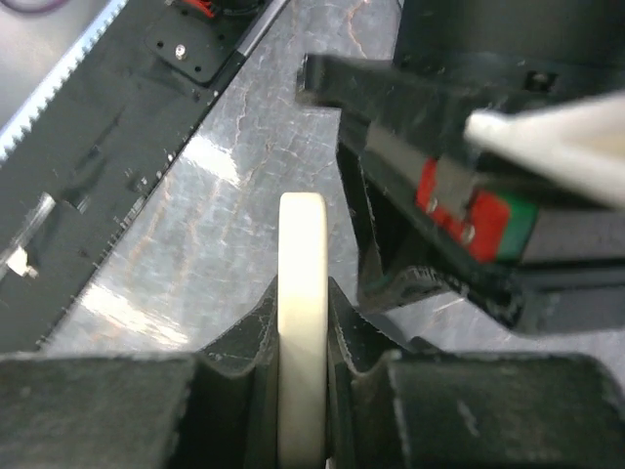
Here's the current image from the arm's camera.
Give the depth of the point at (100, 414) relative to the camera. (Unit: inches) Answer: 1.2 inches
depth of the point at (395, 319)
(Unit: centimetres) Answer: 37.5 centimetres
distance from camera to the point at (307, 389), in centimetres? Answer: 9.0 centimetres
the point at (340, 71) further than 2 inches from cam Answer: yes
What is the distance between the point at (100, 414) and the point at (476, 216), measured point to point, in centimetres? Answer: 4.8 centimetres
